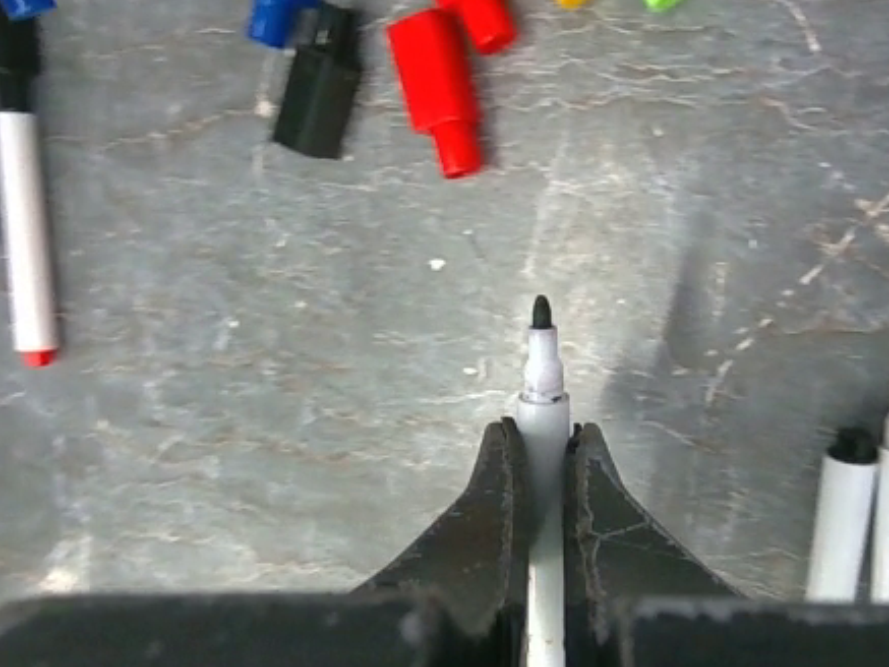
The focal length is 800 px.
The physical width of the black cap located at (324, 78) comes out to 1.5 cm.
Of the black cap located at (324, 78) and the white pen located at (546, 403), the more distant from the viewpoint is the black cap.
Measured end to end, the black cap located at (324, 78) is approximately 3.3 cm.
